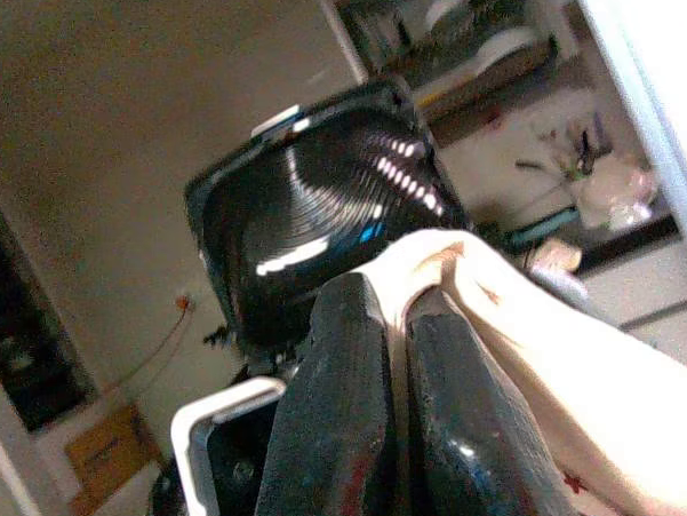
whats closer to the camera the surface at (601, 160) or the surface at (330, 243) The surface at (330, 243)
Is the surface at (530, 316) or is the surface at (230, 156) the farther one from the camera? The surface at (230, 156)
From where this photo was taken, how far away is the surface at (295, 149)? Approx. 78.2 cm
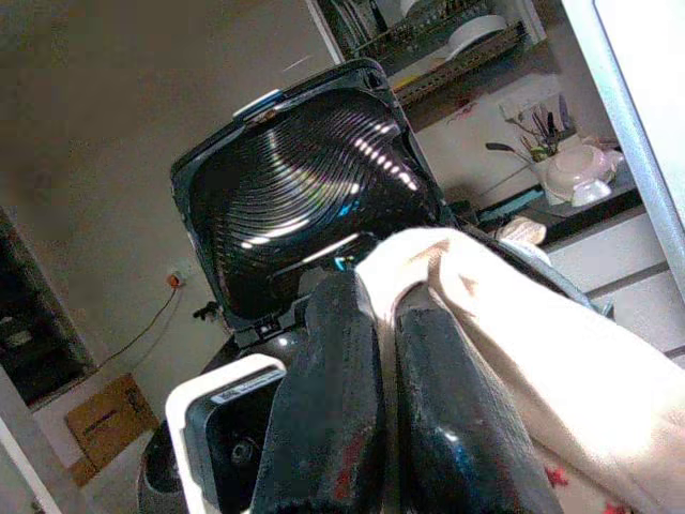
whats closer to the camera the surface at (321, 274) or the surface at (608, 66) The surface at (608, 66)
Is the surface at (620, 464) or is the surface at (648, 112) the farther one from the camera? The surface at (648, 112)
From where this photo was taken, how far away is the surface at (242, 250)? Approx. 78.6 cm
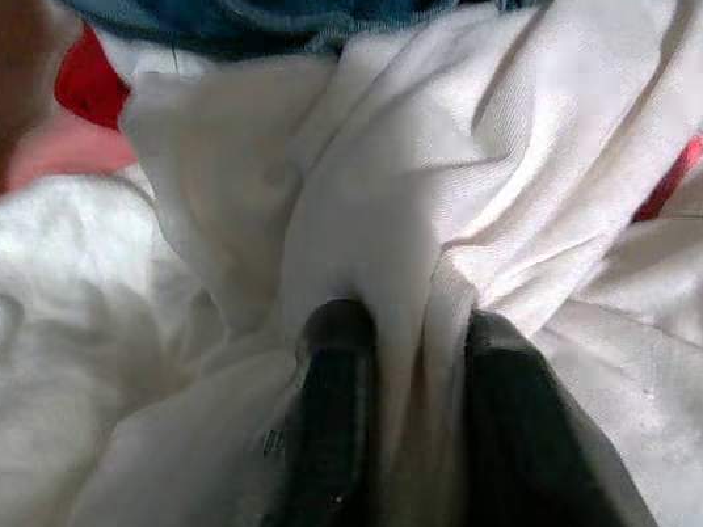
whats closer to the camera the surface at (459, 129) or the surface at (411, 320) The surface at (411, 320)
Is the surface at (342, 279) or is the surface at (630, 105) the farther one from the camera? The surface at (630, 105)
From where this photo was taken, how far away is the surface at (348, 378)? Approx. 6.6 cm
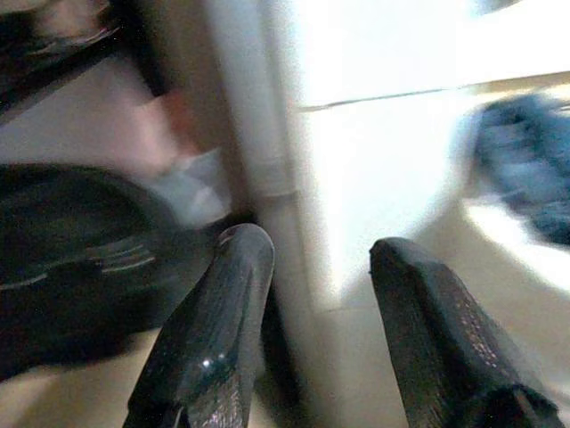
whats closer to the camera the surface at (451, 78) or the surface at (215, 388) The surface at (215, 388)
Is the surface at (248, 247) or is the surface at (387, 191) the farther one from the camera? The surface at (387, 191)
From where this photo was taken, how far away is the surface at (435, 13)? Approx. 26.1 cm
